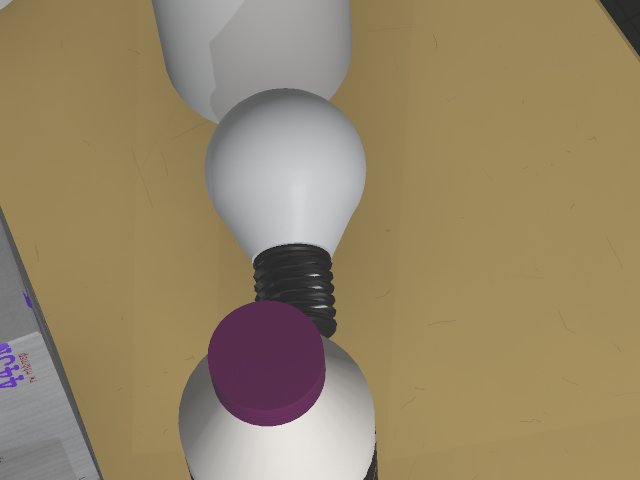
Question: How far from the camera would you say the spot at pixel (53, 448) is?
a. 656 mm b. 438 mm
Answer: a. 656 mm

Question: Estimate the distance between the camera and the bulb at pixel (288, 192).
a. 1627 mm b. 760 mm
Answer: b. 760 mm

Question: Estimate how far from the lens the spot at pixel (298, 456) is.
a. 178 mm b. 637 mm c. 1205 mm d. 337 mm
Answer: b. 637 mm

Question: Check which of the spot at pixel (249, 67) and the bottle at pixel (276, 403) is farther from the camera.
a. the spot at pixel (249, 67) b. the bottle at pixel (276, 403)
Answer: a. the spot at pixel (249, 67)

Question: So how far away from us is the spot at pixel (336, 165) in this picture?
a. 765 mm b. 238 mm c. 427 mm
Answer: a. 765 mm

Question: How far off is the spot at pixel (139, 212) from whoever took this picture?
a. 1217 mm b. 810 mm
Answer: b. 810 mm

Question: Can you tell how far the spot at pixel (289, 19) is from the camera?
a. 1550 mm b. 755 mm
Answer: b. 755 mm

